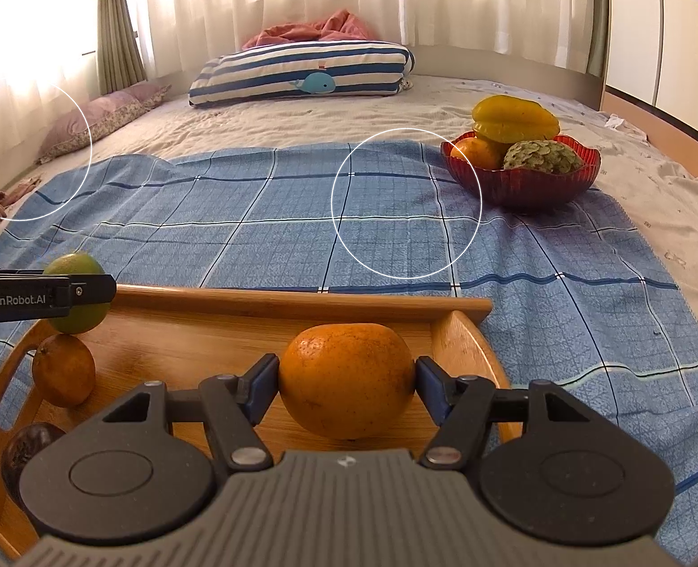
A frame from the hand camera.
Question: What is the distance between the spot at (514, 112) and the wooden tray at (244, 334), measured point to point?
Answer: 386 millimetres

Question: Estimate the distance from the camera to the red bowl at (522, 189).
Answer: 311 millimetres

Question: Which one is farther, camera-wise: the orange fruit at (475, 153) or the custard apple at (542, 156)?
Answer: The orange fruit

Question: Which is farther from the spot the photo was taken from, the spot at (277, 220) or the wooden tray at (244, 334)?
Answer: The spot at (277, 220)

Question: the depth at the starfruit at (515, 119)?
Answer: 338 millimetres

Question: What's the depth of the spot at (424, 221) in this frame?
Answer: 335 millimetres

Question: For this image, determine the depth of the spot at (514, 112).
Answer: 336 millimetres

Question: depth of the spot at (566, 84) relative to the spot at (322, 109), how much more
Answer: 380 millimetres

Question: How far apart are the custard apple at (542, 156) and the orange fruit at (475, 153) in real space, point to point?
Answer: 86 millimetres

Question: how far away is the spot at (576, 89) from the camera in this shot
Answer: 1088 millimetres

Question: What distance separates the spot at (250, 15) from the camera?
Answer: 1071 millimetres

